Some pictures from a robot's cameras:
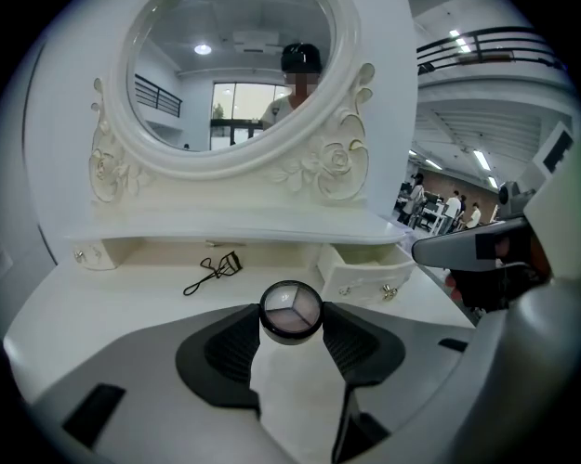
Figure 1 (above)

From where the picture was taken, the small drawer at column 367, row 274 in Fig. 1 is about 6 inches away.
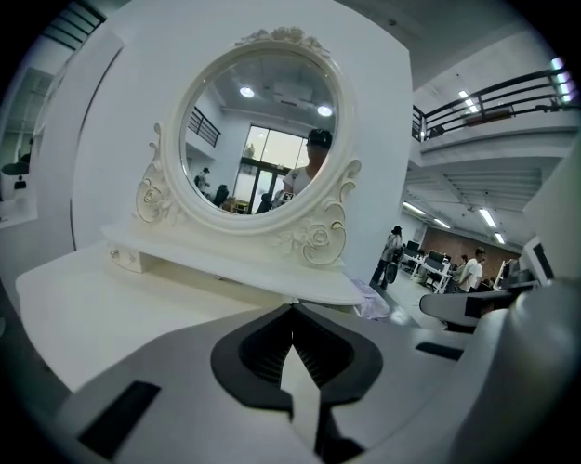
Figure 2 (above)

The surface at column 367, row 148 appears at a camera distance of 14 inches.
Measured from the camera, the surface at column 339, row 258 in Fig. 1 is 7 inches away.
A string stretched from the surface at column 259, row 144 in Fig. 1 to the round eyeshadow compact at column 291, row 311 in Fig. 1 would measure 10 inches.
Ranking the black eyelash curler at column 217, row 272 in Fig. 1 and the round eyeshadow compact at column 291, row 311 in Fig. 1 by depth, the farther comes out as the black eyelash curler.
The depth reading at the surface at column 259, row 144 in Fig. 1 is 8 inches.
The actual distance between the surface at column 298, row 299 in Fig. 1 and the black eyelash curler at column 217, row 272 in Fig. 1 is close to 6 inches.
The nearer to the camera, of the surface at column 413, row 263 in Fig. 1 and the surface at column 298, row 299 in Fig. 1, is the surface at column 298, row 299 in Fig. 1.
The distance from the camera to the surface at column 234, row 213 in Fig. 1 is 9 inches.
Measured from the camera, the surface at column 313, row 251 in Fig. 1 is 9 inches away.
